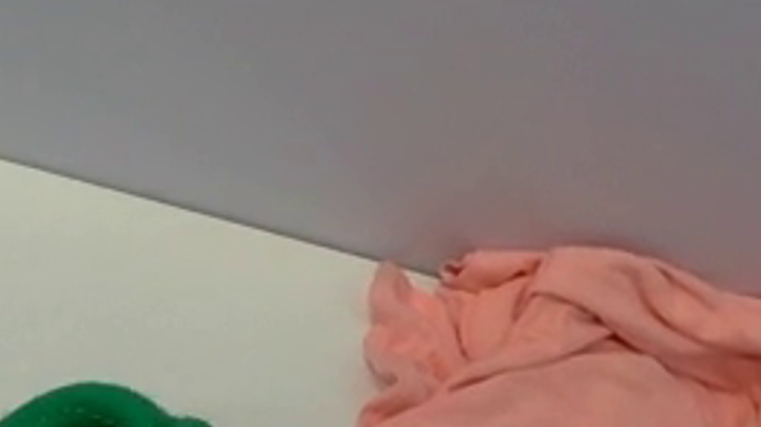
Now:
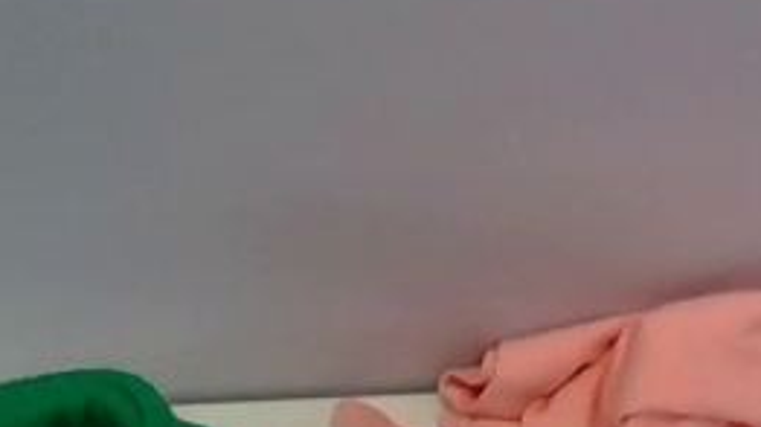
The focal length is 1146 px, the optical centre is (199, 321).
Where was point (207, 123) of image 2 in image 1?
[354, 60]
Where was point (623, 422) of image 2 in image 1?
[531, 298]
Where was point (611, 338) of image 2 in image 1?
[538, 261]
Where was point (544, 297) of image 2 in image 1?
[503, 221]
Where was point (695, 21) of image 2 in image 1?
[574, 66]
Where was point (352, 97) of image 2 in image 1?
[419, 64]
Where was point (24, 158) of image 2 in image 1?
[273, 56]
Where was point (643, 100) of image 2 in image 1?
[552, 102]
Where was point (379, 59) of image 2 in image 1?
[432, 48]
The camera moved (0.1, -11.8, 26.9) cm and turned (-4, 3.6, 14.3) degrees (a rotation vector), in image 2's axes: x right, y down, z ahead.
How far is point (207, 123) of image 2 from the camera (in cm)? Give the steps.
Match in image 1: (354, 60)
Lens distortion: small
Without the rotation = (354, 60) rotated by (4, -3.6, -14.3) degrees = (204, -45)
Disparity in y = -45 − 123 = -168 px
Pixels from centre = -45 − 321 = -366 px
Depth = (focal length × move down − pixels from centre × move ahead) / disparity = (1146 × (-11.8) − (-366) × 26.9) / (-168) = (-13522.8 − (-9845.4)) / (-168) = -3677.4 / (-168) = 21.9 cm
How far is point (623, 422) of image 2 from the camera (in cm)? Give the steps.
Match in image 1: (531, 298)
Lens distortion: small
Without the rotation = (531, 298) rotated by (4, -3.6, -14.3) degrees = (431, 148)
Disparity in y = 148 − 422 = -274 px
Pixels from centre = 148 − 321 = -173 px
Depth = (focal length × move down − pixels from centre × move ahead) / disparity = (1146 × (-11.8) − (-173) × 26.9) / (-274) = (-13522.8 − (-4653.7)) / (-274) = -8869.1 / (-274) = 32.4 cm
